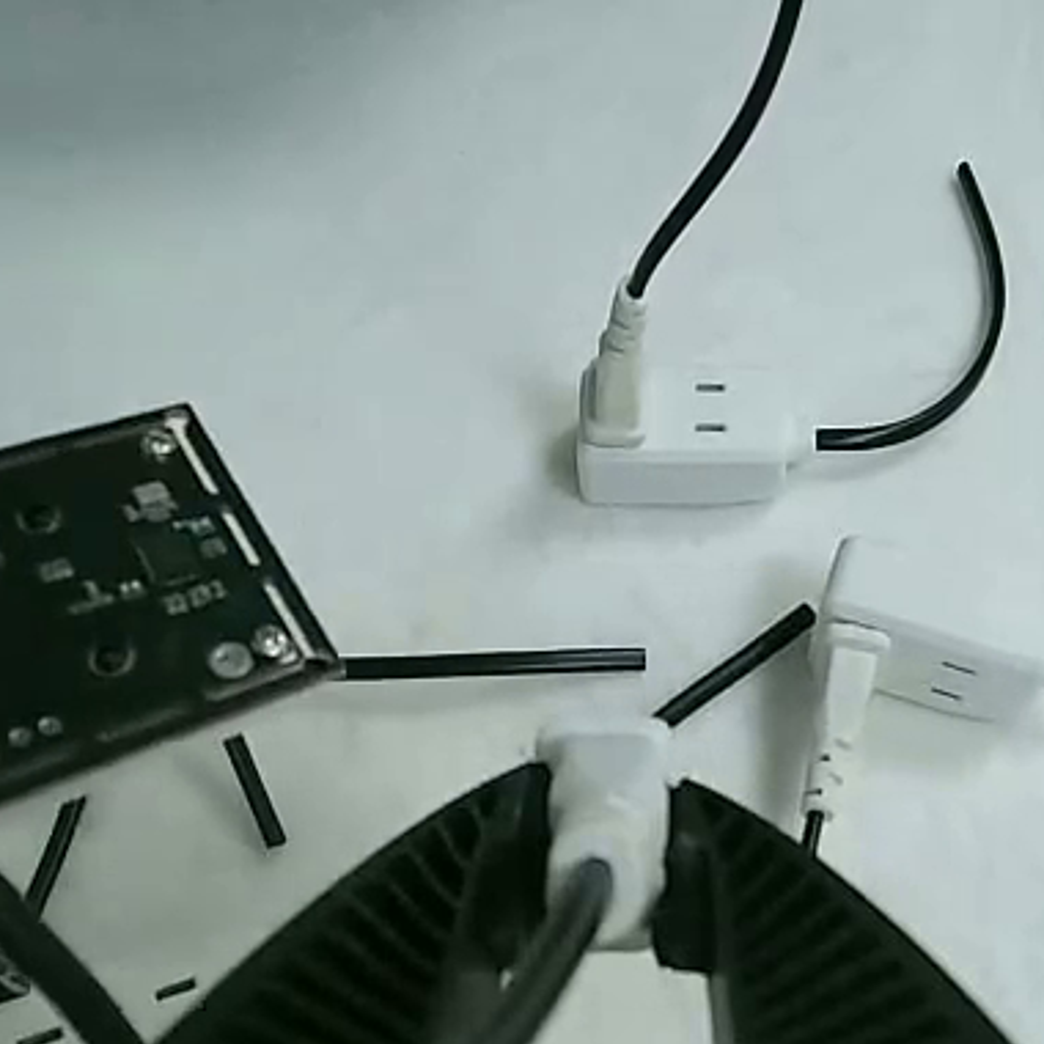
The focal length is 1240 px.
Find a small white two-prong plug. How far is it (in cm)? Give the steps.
Pixel: (600, 784)
Opposite edges: (553, 833), (666, 833)
Size in pixels = 666 - 553 = 113 px
Physical size: about 1.2 cm
Depth = focal length * physical size / size in pixels = 1240 * 1.2 / 113 = 13.2 cm
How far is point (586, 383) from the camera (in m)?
0.282
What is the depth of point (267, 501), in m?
0.310
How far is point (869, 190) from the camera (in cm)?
36.3
